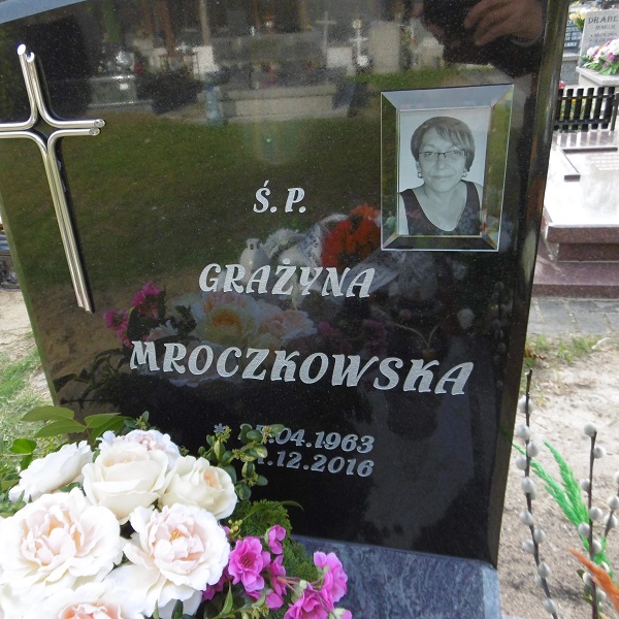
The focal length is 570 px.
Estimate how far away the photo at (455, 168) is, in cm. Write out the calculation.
Opposite edges: (446, 87), (446, 250)
Real span ≈ 14.9 cm
Apparent span = 250 - 87 = 163 px
Distance from the camera = focal length × real span / apparent span = 570 × 14.9 / 163 = 52.1 cm
